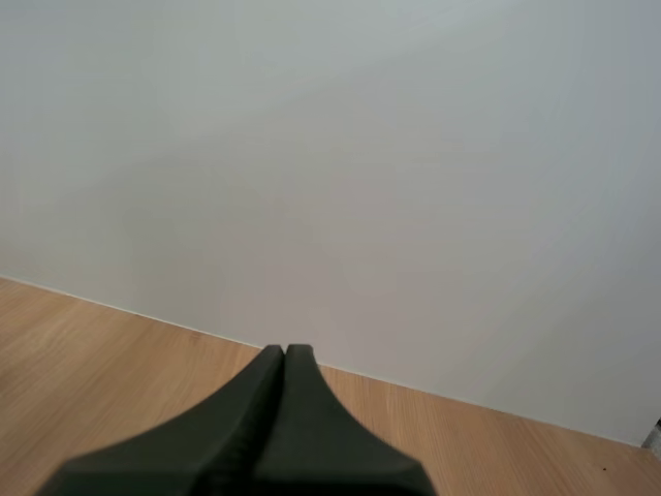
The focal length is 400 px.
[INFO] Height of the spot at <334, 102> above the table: 268 mm
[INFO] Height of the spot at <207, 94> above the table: 243 mm
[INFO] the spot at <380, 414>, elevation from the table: 0 mm
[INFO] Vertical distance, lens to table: 260 mm
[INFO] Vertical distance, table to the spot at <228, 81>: 259 mm
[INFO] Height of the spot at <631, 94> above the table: 347 mm
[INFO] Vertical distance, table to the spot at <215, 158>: 189 mm
